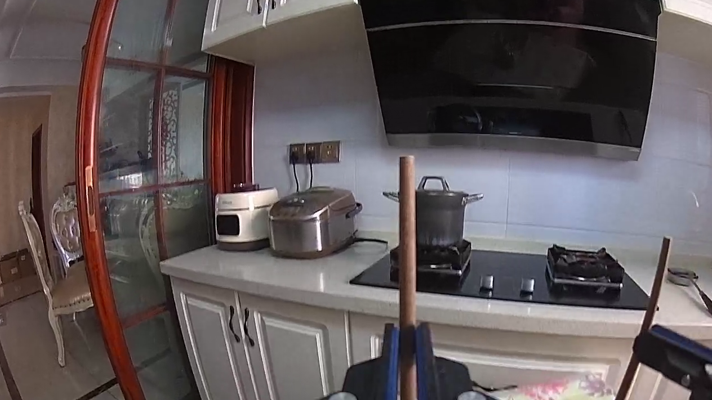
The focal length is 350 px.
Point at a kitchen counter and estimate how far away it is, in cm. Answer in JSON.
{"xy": [297, 273], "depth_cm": 97.7}
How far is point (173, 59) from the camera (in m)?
1.068
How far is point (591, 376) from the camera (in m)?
0.613
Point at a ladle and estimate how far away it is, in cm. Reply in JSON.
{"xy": [690, 278], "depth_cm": 80.5}
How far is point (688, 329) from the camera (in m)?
0.589
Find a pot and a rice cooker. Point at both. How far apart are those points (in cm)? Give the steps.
Pot: pixel (440, 217), depth ≈ 96.0 cm
Rice cooker: pixel (314, 228), depth ≈ 109.1 cm
Difference in the image plane ≈ 39.3 cm
Depth difference = 109.1 - 96.0 = 13.1 cm
Total distance = sqrt(difference in the image plane^2 + depth difference^2) = sqrt(39.3^2 + 13.1^2) = 41.4 cm
